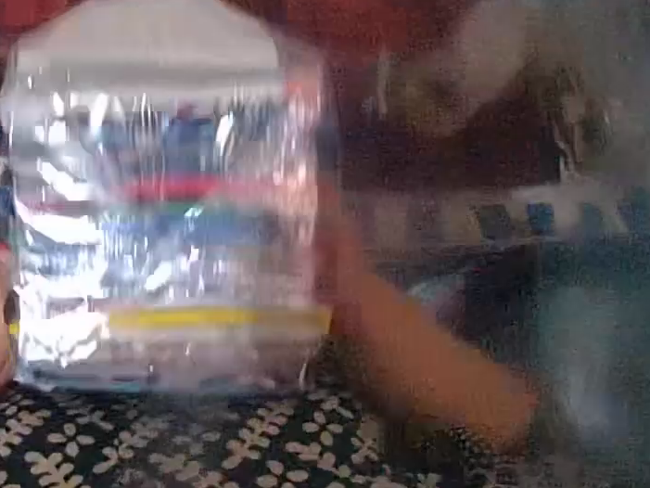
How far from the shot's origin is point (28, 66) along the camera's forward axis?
224 mm

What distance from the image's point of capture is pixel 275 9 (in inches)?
25.15

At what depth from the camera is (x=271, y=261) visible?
29.8 cm

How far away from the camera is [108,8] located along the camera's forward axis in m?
0.245

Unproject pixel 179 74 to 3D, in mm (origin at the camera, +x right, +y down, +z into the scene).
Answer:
(-65, -77, 246)

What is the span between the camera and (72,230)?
10.27 inches

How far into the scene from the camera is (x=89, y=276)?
0.274 metres

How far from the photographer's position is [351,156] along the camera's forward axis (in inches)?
24.40

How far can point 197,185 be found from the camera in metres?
0.270

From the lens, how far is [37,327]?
0.904 feet
